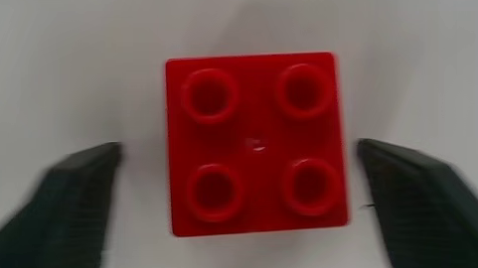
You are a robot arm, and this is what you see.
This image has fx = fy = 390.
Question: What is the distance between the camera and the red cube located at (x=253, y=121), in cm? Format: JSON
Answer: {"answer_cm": 9.0}

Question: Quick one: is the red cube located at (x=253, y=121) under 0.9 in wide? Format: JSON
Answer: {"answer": false}

